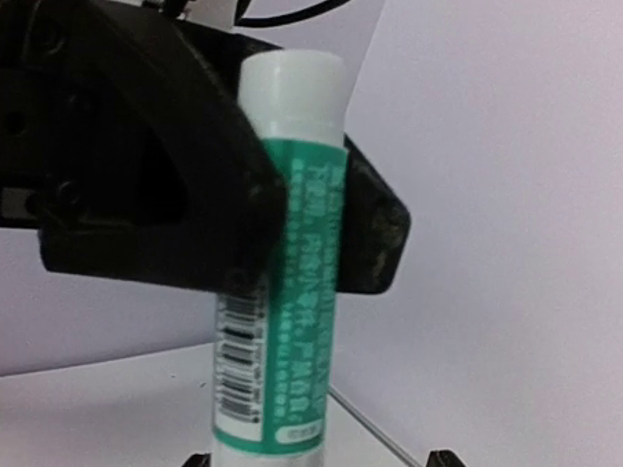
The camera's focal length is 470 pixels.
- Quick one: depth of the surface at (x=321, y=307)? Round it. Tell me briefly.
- In this image, the depth of the surface at (x=321, y=307) is roughly 7 centimeters.
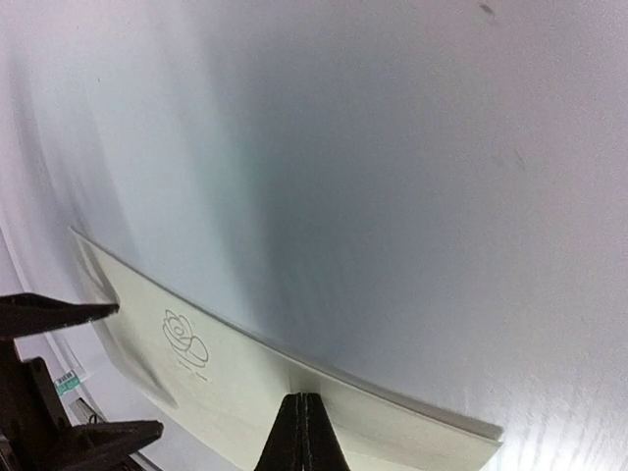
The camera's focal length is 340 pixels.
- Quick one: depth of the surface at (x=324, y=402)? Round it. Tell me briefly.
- In this image, the depth of the surface at (x=324, y=402) is roughly 9 centimeters.
